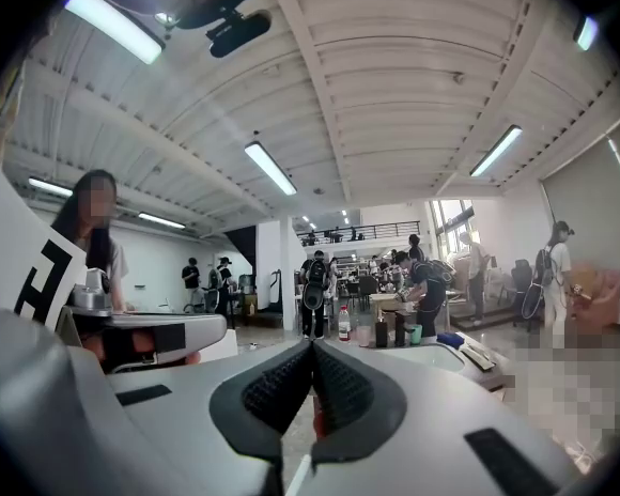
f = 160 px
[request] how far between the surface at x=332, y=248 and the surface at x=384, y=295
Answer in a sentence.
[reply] They're about 226cm apart.
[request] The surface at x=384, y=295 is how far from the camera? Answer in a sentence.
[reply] It's roughly 282cm from the lens.
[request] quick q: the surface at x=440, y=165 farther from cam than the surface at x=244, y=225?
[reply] No.
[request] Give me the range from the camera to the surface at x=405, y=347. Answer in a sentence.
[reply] The depth is 71cm.
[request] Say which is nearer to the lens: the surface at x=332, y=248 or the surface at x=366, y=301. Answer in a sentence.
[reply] The nearer one is the surface at x=366, y=301.
